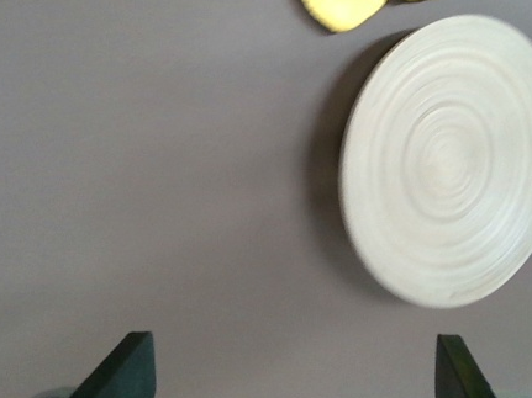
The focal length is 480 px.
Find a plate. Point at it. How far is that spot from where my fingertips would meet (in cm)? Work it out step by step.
Where the fingertips would meet: pixel (294, 362), depth ≈ 16.4 cm
Plate: pixel (453, 158), depth ≈ 51.2 cm
Ahead = object depth - fingertip depth = 51.2 - 16.4 = 34.8 cm
Right of the fingertips ≈ 14.8 cm
Down from the fingertips ≈ -8.7 cm
Distance = √(ahead² + right² + down²) = √(34.8² + 14.8² + (-8.7)²) = 38.8 cm
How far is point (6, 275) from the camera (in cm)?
34.7
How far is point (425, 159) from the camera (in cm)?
49.5
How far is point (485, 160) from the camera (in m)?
0.531
